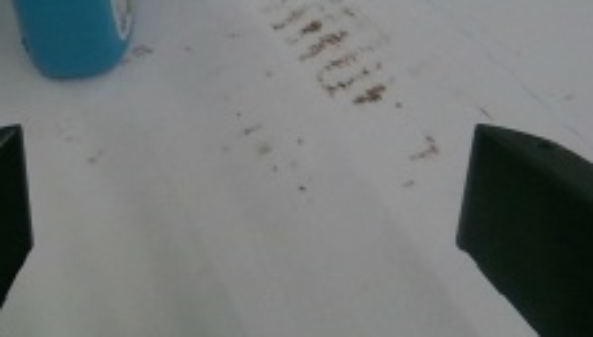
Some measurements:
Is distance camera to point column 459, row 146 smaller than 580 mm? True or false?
True
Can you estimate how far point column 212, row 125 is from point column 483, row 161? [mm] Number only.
149
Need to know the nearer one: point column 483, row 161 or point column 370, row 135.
point column 483, row 161
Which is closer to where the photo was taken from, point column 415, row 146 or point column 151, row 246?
point column 151, row 246
